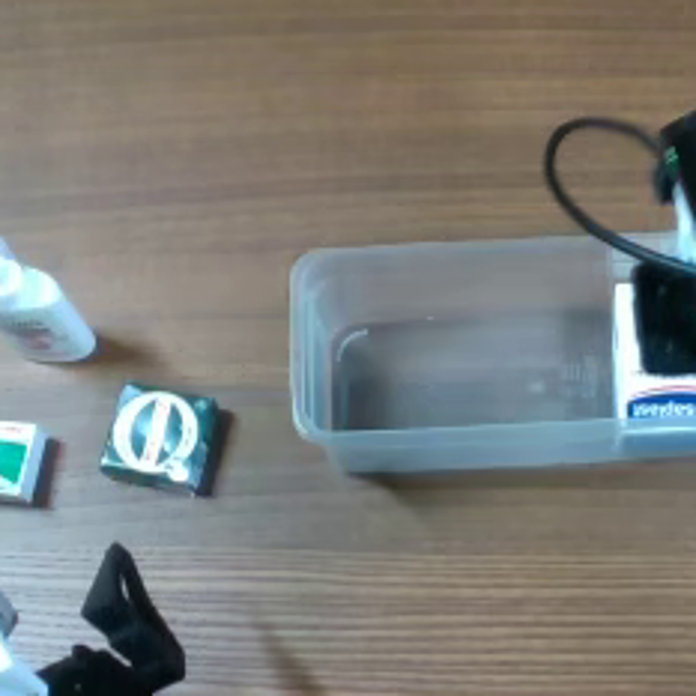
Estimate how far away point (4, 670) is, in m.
0.714
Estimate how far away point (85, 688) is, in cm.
71.1
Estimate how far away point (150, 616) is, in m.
0.763
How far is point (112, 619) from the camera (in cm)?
71.8
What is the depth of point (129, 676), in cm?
74.0
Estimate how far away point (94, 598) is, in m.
0.722
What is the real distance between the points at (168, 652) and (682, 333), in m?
0.330
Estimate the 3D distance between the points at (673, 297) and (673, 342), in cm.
2.5
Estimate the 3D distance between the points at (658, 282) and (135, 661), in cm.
35.1
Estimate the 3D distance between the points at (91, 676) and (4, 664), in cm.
5.1
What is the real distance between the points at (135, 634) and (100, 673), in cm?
2.8
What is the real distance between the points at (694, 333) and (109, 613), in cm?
34.6
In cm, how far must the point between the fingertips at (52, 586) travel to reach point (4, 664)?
8.5
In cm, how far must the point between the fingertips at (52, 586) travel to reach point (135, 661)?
9.5
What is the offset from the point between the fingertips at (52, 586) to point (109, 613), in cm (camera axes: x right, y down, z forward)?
5.6, 0.6, -8.0
